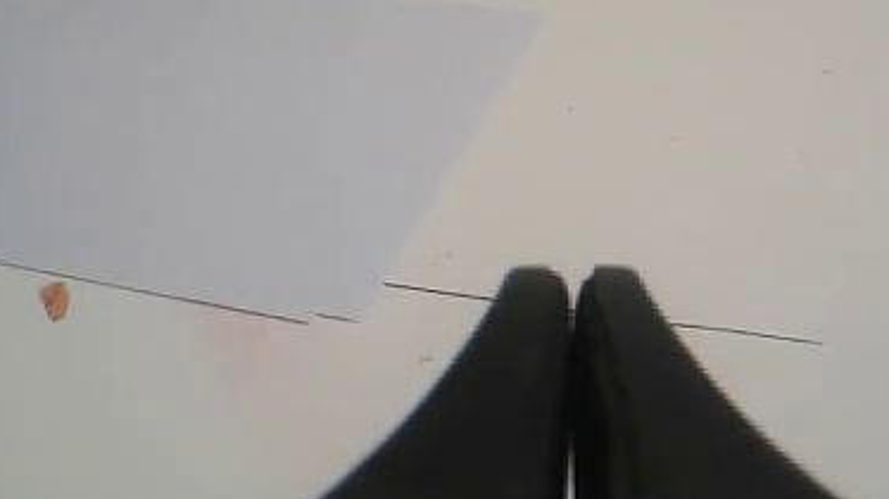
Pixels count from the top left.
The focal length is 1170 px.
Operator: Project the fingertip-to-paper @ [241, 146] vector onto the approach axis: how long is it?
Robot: ~334mm.
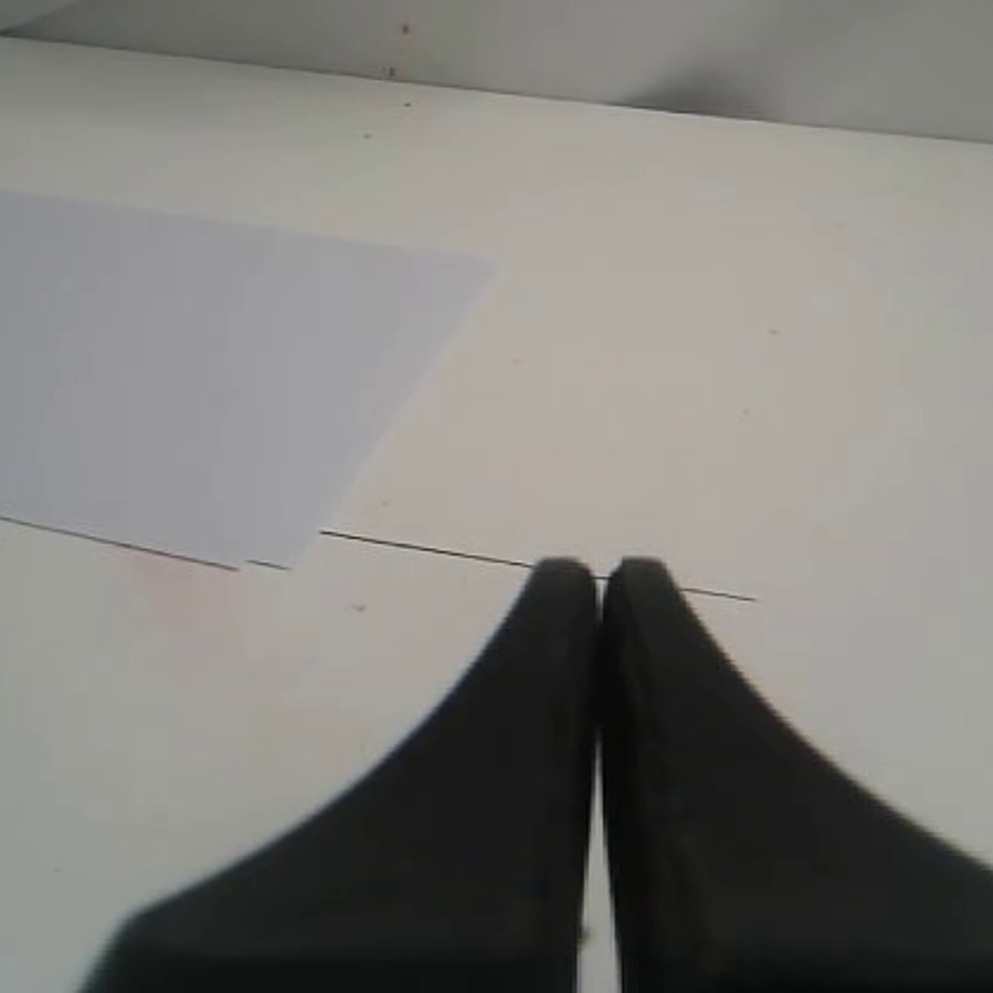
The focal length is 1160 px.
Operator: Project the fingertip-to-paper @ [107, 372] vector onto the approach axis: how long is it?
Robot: ~334mm.
